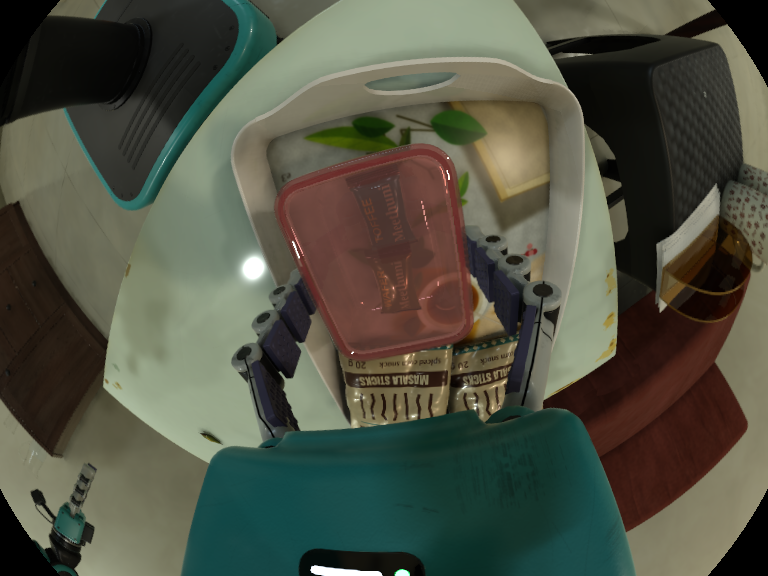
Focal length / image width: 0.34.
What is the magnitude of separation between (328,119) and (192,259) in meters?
0.180

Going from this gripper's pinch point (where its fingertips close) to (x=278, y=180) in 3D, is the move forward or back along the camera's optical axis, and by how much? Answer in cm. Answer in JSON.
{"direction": "forward", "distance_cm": 1.9}

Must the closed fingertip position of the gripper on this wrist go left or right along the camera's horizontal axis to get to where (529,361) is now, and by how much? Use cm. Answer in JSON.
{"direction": "right", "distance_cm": 3.8}

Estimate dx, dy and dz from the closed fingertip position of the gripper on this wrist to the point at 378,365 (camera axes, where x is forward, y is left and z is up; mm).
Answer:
(84, 6, -82)

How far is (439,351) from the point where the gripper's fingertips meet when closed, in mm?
118

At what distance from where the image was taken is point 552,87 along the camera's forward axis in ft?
0.355

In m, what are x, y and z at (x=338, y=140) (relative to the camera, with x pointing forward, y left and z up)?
(0.156, 0.031, 0.100)

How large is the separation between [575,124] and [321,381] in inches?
13.82

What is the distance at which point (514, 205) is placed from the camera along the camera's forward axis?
0.179 metres

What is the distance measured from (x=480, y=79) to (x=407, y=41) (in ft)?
0.200

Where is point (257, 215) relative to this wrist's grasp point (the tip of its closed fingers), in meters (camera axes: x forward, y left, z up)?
(0.009, 0.087, 0.039)

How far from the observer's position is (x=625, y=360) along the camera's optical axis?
492 millimetres

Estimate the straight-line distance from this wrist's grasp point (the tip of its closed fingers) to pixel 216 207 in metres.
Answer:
0.155

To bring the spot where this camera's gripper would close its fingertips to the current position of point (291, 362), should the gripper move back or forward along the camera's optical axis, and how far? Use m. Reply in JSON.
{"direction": "back", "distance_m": 0.038}

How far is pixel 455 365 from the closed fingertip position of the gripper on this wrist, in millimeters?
145

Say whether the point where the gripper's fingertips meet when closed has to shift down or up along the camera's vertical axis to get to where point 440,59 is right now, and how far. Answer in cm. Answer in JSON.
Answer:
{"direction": "up", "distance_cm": 10.3}

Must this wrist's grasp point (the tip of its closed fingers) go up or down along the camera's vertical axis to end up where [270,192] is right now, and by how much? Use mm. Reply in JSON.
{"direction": "up", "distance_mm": 58}

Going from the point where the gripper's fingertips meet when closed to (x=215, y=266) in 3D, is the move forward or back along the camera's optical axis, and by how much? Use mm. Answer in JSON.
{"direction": "forward", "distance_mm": 60}

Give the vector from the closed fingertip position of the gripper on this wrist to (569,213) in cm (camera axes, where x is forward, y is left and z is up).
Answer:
(1.1, -14.2, 4.7)

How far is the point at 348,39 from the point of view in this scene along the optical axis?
0.387 ft
